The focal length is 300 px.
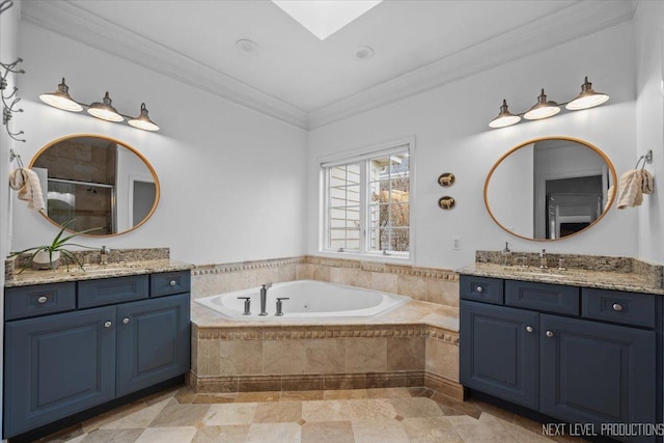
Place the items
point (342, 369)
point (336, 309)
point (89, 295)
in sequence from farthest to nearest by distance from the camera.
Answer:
point (336, 309)
point (342, 369)
point (89, 295)

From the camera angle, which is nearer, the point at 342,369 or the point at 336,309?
the point at 342,369

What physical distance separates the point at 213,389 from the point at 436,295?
6.69 ft

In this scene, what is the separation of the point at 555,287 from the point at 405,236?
1556mm

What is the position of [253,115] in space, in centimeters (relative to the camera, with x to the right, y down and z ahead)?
(-88, -119, 335)

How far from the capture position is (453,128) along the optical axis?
108 inches

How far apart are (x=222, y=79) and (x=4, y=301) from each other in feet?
7.80

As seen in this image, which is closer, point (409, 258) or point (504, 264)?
point (504, 264)

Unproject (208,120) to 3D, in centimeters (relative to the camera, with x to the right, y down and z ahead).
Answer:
(-124, -100, 296)

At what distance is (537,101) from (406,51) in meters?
1.12

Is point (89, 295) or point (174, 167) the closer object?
point (89, 295)

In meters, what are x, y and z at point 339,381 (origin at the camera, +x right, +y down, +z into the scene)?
(0.06, 1.21, 2.25)

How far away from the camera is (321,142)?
3.82 m

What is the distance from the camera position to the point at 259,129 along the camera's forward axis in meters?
3.42

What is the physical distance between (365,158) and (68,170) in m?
2.68

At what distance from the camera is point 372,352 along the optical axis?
2264mm

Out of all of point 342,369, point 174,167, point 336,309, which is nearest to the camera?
point 342,369

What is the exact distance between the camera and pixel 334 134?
3678 mm

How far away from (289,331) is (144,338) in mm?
1005

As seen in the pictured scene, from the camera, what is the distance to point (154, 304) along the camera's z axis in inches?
83.4

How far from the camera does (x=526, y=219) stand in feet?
7.77

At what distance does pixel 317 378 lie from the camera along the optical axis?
88.2 inches

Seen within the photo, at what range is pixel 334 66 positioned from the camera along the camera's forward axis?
9.15 feet
